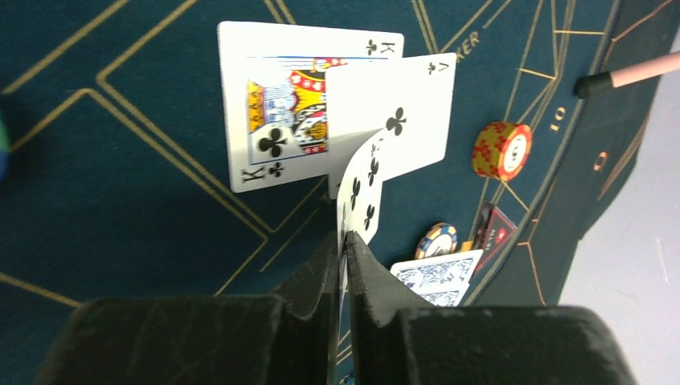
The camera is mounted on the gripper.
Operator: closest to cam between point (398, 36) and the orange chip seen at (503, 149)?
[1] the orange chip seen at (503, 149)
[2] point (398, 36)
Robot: 2
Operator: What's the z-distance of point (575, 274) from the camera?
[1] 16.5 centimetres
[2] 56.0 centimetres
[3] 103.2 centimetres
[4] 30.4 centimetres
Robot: 2
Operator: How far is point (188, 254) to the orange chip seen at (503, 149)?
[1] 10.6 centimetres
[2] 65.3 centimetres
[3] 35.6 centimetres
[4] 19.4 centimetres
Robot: 4
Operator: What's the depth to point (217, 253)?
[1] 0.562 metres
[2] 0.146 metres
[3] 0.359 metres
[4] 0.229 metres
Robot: 2
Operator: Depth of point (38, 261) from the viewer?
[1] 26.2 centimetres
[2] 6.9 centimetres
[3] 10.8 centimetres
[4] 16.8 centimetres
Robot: 3
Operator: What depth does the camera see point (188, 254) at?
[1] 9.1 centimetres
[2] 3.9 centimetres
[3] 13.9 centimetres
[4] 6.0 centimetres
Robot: 3
